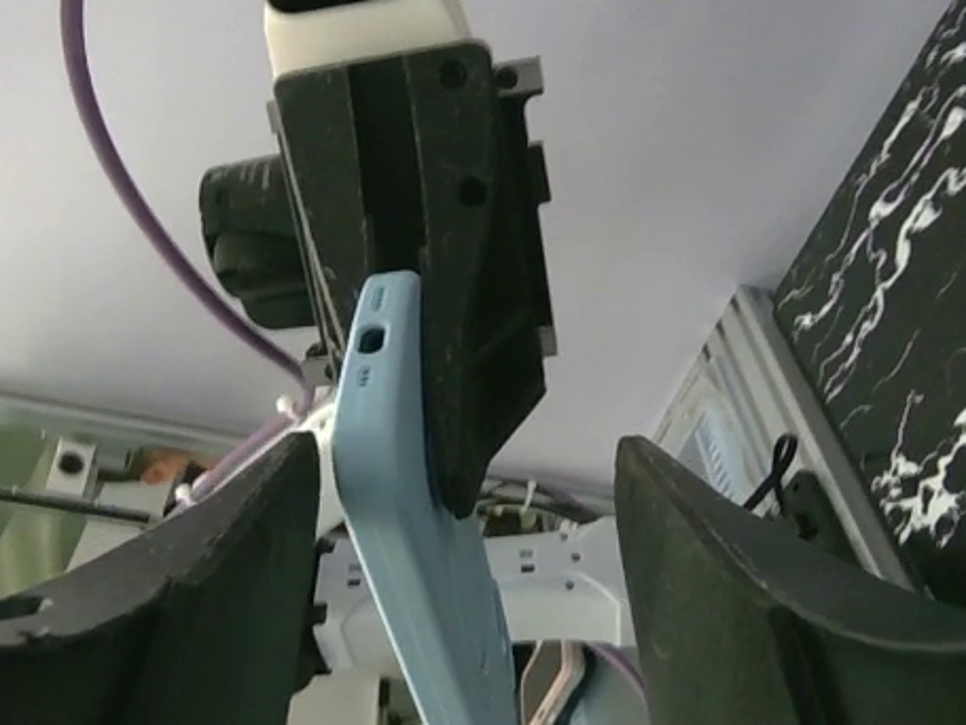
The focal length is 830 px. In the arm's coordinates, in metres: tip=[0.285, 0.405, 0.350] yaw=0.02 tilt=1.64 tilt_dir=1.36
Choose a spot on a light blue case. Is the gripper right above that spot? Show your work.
Light blue case: pixel (422, 558)
Where the gripper would land: (466, 443)
Error right in the picture ~ -0.022 m
Error up in the picture ~ -0.009 m
Picture right, in the arm's axes = (cos(yaw), sin(yaw)) = (cos(0.02), sin(0.02)) = (1.000, 0.020)
Picture up, in the arm's axes = (-sin(yaw), cos(yaw)) = (-0.020, 1.000)
Move = error right * picture right + error up * picture up = -0.022 * (1.000, 0.020) + (-0.009) * (-0.020, 1.000) = (-0.022, -0.009) m
New position = tip + move = (0.285, 0.405) + (-0.022, -0.009) = (0.263, 0.396) m
Distance to move = sqrt((-0.022)**2 + (-0.009)**2) = 0.024 m
Lined up (within 0.02 m)? 0.024 >= 0.02, so no
